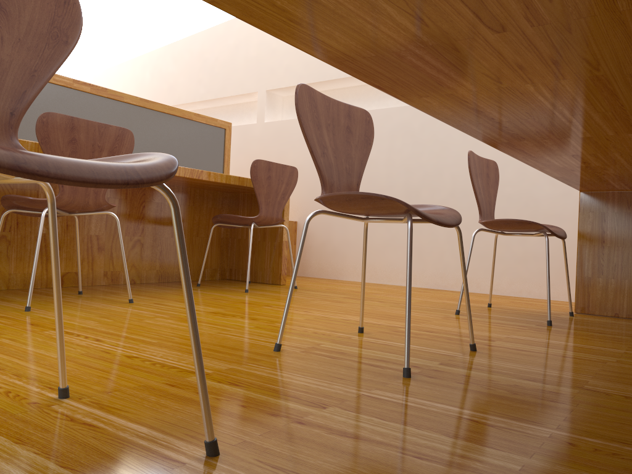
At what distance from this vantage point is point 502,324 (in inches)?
80.3

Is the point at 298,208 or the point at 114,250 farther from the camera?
the point at 298,208

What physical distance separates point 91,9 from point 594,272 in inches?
233

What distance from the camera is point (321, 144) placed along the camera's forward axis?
147 centimetres

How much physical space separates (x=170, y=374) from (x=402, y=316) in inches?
47.1

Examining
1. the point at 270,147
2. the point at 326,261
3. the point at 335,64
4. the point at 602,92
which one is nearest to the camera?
the point at 335,64

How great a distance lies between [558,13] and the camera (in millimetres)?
632

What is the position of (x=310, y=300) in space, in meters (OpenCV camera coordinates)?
(-0.03, 0.30, 2.56)

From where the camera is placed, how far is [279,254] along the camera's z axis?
3292 millimetres

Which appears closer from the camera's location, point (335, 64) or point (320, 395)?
point (335, 64)

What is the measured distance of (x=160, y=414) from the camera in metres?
0.86

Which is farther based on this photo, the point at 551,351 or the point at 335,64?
the point at 551,351

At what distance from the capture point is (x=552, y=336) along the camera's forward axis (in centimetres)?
180

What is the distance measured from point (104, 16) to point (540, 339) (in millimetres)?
5872

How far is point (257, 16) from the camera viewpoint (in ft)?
2.22

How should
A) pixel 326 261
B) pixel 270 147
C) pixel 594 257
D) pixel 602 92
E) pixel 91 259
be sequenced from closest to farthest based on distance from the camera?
pixel 602 92 → pixel 594 257 → pixel 91 259 → pixel 326 261 → pixel 270 147

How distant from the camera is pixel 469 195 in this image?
3405 mm

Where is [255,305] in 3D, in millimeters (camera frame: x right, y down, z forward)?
(-253, 284, 2280)

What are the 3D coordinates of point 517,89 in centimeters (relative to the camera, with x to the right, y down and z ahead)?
(35, -25, 94)

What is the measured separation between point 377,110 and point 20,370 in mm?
3121

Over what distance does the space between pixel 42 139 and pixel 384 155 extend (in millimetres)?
2362

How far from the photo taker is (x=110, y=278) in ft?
9.36

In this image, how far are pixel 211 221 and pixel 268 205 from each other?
2.06ft
